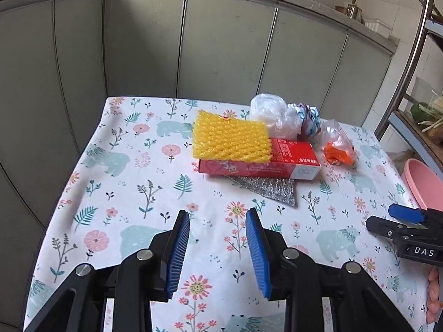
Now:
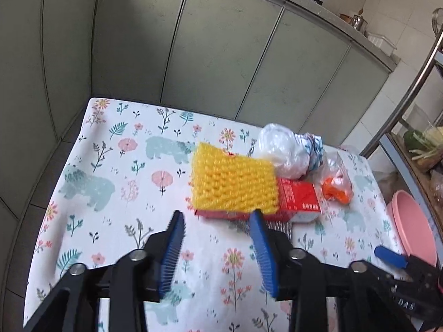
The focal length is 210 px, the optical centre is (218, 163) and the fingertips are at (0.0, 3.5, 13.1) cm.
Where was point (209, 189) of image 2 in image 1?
[206, 141]
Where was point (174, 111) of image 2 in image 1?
[180, 100]
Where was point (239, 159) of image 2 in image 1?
[233, 121]
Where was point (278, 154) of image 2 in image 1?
[268, 115]
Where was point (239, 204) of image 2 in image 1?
[234, 153]
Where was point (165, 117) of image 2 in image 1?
[173, 105]
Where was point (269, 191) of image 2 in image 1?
[262, 142]
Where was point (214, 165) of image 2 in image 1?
[210, 125]
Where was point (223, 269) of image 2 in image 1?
[226, 218]
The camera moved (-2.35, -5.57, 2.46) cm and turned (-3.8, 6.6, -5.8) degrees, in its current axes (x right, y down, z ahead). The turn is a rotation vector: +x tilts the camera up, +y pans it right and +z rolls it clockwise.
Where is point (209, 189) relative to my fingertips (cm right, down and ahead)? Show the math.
Same point in image 1: (206, 141)
Lens distortion: small
Without the rotation = (206, 141) rotated by (3.8, -6.6, 5.8) degrees = (184, 124)
Shift in y = 124 - 189 = -65 px
Pixels from centre = 124 - 163 = -39 px
Depth = (focal length · move down - pixels from centre · move ahead) / shift = (210 · (-5.57) - (-39) · 2.46) / (-65) = (-1169.7 - (-95.94)) / (-65) = -1073.76 / (-65) = 16.5 cm
Right of the camera = (x - centre x) · depth / focal length = (209 - 218) · 16.5 / 210 = -0.7 cm
Down from the camera = (y - centre y) · depth / focal length = (189 - 163) · 16.5 / 210 = 2.0 cm
Offset = (right, down, depth) - fingertips = (-0.7, 2.0, 16.5) - (0.0, 3.5, 13.1) = (-0.7, -1.5, 3.4) cm
Is that point where the fingertips would close? no
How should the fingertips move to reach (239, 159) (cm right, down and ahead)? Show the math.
Same point in image 1: (233, 121)
Lens distortion: small
Without the rotation = (233, 121) rotated by (3.8, -6.6, 5.8) degrees = (214, 107)
Shift in y = 107 - 159 = -52 px
Pixels from centre = 107 - 163 = -56 px
Depth = (focal length · move down - pixels from centre · move ahead) / shift = (210 · (-5.57) - (-56) · 2.46) / (-52) = (-1169.7 - (-137.76)) / (-52) = -1031.94 / (-52) = 19.8 cm
Right of the camera = (x - centre x) · depth / focal length = (239 - 218) · 19.8 / 210 = 2.0 cm
Down from the camera = (y - centre y) · depth / focal length = (159 - 163) · 19.8 / 210 = -0.4 cm
Offset = (right, down, depth) - fingertips = (2.0, -0.4, 19.8) - (0.0, 3.5, 13.1) = (2.0, -3.9, 6.7) cm
Is that point where the fingertips would close? no
